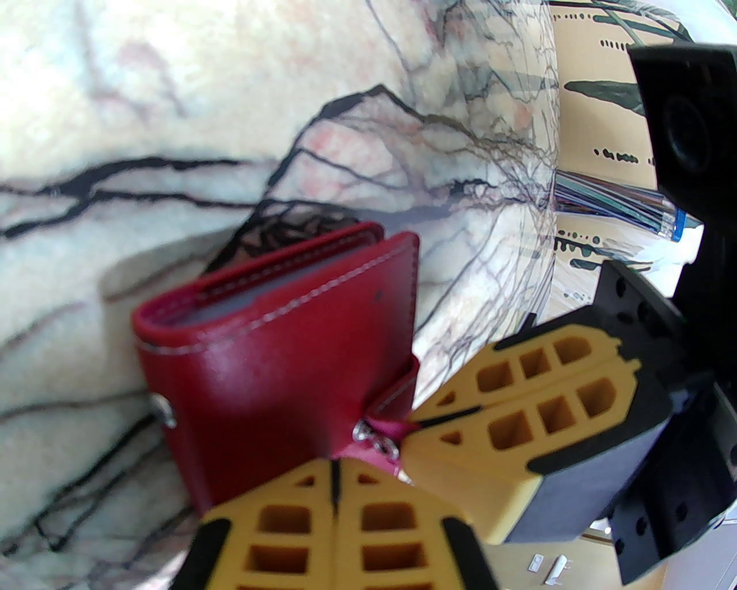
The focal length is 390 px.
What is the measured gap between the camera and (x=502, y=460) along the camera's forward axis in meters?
0.07

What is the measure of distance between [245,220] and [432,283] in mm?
98

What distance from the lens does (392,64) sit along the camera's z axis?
102 mm

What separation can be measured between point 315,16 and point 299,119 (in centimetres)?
2.8

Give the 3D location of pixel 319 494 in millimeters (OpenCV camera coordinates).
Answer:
(-3, 43, 70)

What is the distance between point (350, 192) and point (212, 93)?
1.87 inches

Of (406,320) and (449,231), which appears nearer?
(406,320)

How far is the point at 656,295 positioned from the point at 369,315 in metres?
0.09

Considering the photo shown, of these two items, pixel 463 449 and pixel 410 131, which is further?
pixel 410 131

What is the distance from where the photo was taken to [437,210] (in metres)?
0.14

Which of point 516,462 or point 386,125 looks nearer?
point 516,462

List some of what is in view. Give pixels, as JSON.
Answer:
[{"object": "credit cards", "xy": [242, 303]}]

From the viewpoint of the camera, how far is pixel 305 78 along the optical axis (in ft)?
0.25

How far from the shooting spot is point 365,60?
0.302ft

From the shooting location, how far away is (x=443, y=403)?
9.7cm

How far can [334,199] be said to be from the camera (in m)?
0.10

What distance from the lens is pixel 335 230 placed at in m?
0.10

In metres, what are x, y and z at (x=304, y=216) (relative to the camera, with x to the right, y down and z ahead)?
(-0.007, -0.015, 0.088)
